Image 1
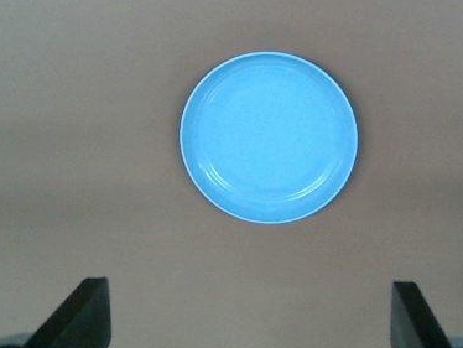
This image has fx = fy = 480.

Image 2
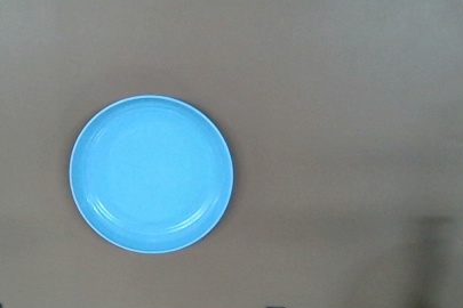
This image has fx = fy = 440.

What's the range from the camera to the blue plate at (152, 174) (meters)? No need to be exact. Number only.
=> 0.56
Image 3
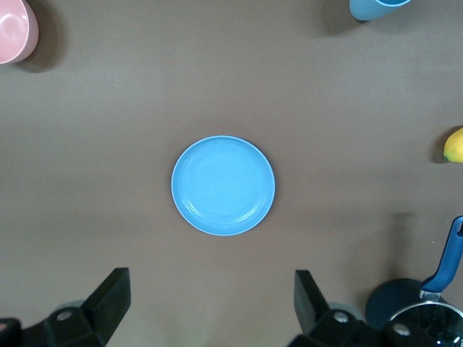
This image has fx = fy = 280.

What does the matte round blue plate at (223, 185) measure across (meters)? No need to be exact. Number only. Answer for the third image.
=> 0.20
